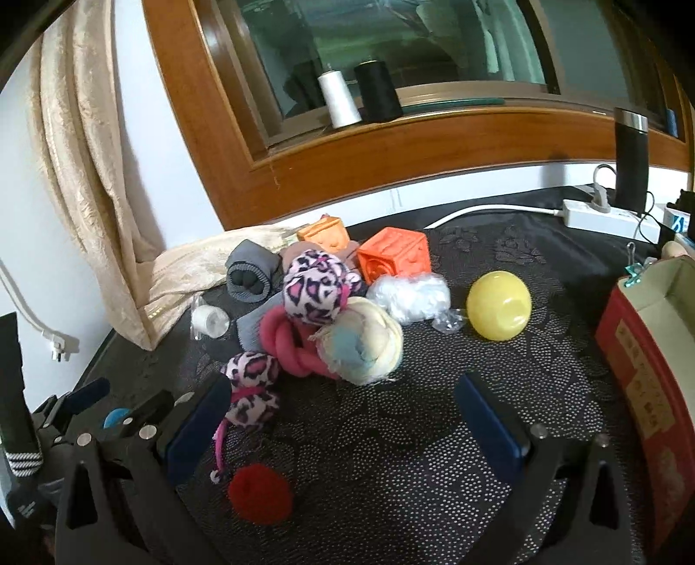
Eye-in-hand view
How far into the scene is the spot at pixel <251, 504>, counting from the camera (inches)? ~4 inches.
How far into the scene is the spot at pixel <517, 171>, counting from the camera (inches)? ~15 inches.
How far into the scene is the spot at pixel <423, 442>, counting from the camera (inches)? ~6 inches.
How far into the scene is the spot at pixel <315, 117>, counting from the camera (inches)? ~18 inches.
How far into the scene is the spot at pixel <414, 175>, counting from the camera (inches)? ~16 inches.
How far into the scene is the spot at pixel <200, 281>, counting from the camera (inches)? ~16 inches.
